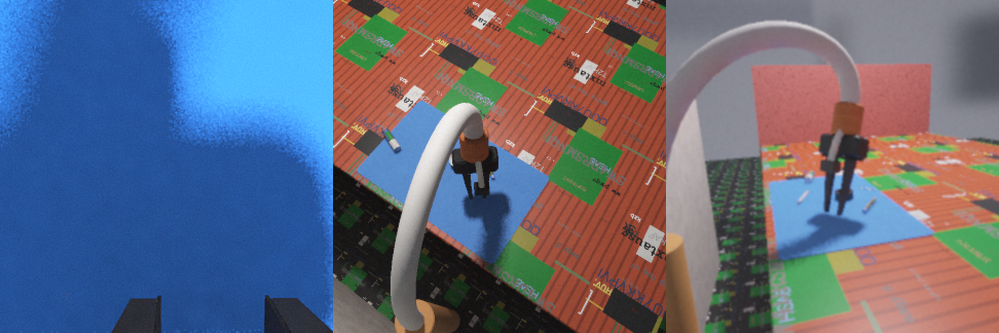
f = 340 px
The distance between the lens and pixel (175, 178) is 103 mm.
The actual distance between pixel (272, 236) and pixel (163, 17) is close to 79 mm.
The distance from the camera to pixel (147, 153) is 105 mm.
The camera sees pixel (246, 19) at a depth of 115 mm.
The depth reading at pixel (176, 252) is 99 mm.
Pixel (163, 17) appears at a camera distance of 115 mm.
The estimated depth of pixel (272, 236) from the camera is 100 mm.
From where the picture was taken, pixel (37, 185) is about 103 mm away.
